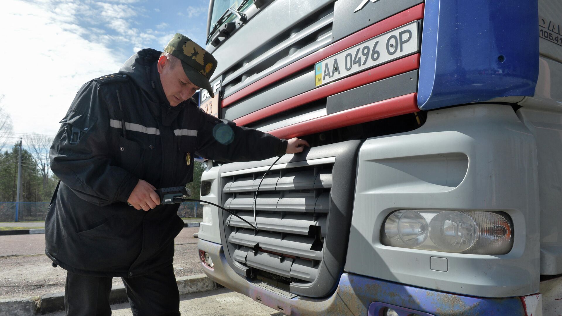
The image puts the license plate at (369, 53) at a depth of 1.58 m.
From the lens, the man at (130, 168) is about 1.75 m away.
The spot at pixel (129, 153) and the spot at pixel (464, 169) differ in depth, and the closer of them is the spot at pixel (464, 169).
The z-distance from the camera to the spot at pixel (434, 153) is 1.35 m.
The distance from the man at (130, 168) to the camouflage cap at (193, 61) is 0.52 m.
